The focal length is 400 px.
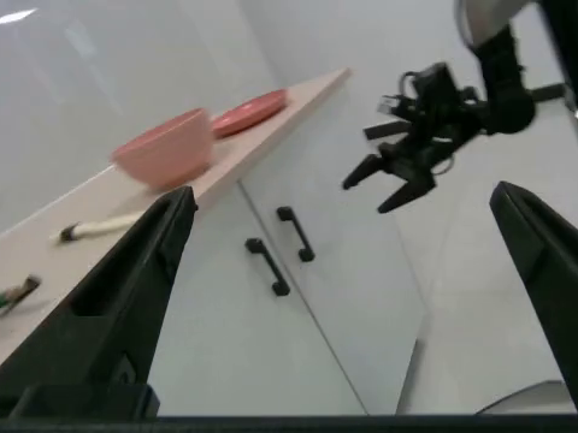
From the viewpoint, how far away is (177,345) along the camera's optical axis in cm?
44.7

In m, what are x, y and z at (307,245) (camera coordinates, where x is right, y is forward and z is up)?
(0.029, 0.616, -0.046)

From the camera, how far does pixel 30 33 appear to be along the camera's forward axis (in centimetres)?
91.0

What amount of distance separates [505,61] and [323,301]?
1.500 ft

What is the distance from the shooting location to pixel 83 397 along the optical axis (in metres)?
0.066

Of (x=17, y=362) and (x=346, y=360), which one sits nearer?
(x=17, y=362)

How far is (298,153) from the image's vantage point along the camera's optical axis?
0.669m

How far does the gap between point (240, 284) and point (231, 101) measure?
0.977 meters

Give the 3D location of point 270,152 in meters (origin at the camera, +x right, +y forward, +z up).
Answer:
(-0.029, 0.606, 0.099)

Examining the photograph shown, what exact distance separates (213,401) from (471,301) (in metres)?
0.913

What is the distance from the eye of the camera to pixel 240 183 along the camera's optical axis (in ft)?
1.808

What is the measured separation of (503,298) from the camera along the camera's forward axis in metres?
1.096

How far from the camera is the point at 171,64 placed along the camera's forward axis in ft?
3.908

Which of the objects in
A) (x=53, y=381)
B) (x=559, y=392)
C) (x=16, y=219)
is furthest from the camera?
(x=16, y=219)

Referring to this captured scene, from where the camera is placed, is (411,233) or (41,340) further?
(411,233)

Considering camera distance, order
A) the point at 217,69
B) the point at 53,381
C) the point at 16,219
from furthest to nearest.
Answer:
the point at 217,69
the point at 16,219
the point at 53,381

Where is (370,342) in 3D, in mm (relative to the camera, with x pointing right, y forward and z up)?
(169, 805, -263)

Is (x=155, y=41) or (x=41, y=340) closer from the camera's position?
(x=41, y=340)

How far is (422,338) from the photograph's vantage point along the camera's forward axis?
108.7 centimetres

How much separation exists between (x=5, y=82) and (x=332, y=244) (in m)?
0.768

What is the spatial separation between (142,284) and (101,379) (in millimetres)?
23

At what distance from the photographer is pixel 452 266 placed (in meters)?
1.288

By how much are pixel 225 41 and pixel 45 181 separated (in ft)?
2.558
